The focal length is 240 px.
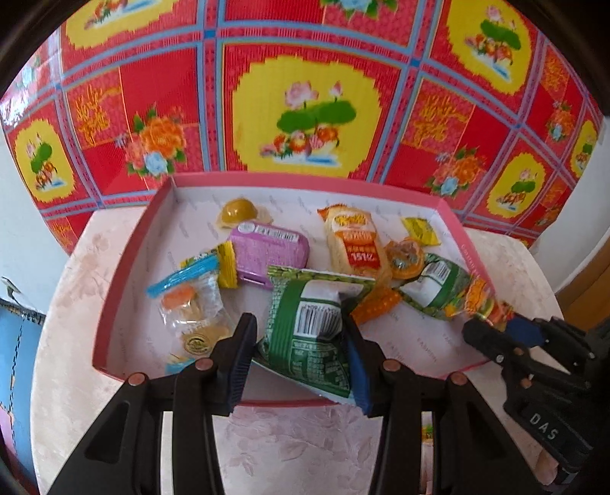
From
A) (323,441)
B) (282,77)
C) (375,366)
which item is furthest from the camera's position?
(282,77)

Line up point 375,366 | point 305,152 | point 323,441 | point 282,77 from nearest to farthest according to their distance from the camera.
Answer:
point 375,366 → point 323,441 → point 282,77 → point 305,152

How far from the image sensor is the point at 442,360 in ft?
0.444

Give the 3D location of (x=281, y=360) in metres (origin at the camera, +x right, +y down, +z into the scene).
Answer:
(-0.006, 0.042, 0.090)

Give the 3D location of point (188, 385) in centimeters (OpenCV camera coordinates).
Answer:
(-3.5, 4.1, 6.3)

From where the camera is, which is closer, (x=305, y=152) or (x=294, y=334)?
(x=294, y=334)

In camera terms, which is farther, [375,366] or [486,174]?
[486,174]

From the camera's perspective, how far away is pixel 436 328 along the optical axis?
150 millimetres

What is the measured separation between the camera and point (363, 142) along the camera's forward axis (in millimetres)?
170

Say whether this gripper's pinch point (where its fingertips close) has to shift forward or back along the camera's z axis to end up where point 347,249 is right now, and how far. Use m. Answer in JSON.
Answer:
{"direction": "forward", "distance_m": 0.027}

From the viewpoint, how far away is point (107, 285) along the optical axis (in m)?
0.139

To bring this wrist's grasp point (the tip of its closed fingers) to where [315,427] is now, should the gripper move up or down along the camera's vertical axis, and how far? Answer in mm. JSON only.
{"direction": "down", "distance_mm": 60}

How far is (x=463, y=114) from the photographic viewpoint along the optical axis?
136mm

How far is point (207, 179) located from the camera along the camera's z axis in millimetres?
187

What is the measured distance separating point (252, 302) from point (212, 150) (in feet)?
0.409

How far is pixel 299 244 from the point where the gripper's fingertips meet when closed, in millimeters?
54

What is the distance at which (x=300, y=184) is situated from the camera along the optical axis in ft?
0.649

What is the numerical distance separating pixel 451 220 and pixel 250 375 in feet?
0.739

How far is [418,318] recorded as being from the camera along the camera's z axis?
0.508 ft

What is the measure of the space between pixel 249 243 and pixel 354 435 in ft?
0.458

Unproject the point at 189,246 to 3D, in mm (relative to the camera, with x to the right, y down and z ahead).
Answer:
(-83, -10, 169)

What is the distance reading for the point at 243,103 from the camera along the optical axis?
13.8cm

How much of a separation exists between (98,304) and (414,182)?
11.80 inches

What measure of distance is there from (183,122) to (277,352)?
172mm

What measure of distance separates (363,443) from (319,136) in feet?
0.708

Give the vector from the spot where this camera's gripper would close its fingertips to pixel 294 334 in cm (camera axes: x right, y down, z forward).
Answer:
(0.0, -0.5, -4.0)
